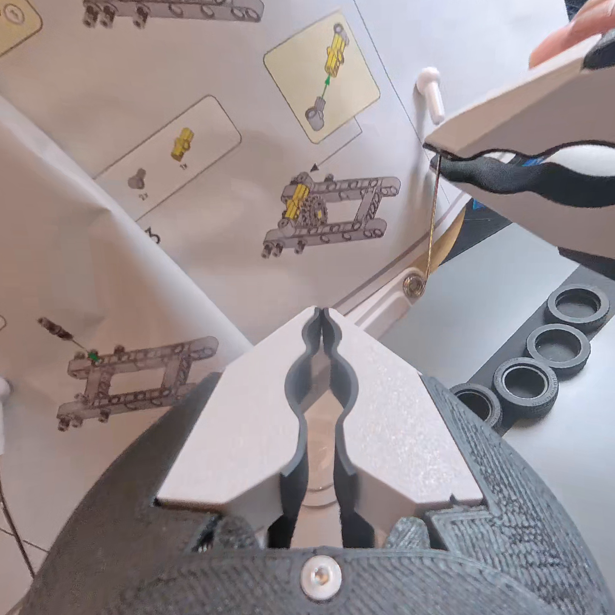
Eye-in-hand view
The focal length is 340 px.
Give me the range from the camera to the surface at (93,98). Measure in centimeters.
11.4 cm.
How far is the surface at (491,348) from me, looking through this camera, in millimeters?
292 mm.
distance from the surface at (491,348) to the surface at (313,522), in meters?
0.211 m.
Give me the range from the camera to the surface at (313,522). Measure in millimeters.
255 mm.
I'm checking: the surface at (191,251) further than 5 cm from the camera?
Yes.
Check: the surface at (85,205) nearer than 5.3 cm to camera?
No.
